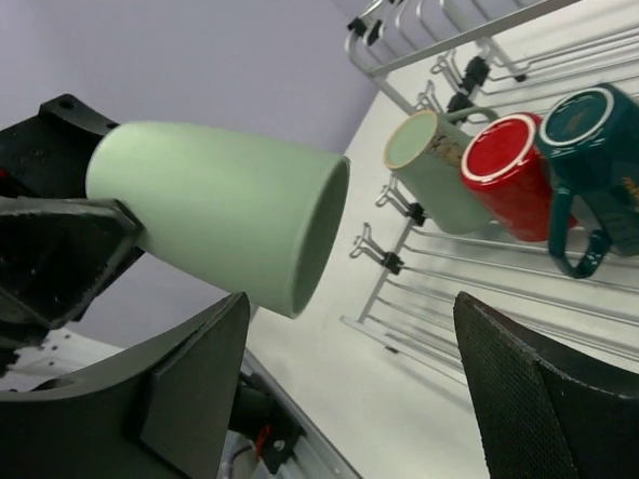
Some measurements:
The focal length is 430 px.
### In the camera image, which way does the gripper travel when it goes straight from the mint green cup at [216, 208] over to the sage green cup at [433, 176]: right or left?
right

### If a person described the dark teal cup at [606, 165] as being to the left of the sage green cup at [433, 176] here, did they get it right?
no

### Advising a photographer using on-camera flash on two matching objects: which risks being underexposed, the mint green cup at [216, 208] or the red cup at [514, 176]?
the red cup

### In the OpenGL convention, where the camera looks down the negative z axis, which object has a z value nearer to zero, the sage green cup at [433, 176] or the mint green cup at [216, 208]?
the mint green cup

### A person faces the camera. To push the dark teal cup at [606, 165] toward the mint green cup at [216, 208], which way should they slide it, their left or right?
right

